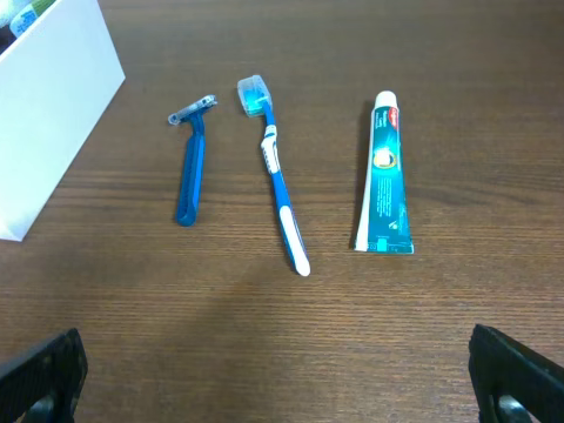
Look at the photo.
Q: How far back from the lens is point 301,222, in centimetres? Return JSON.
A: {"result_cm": 26.3}
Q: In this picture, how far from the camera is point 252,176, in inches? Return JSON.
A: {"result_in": 11.4}
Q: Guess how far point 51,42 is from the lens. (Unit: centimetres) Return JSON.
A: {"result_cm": 25.7}
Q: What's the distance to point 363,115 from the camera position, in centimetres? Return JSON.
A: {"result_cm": 33.1}
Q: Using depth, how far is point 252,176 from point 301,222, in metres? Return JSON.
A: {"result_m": 0.056}
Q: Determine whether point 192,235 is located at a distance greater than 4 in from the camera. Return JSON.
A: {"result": true}
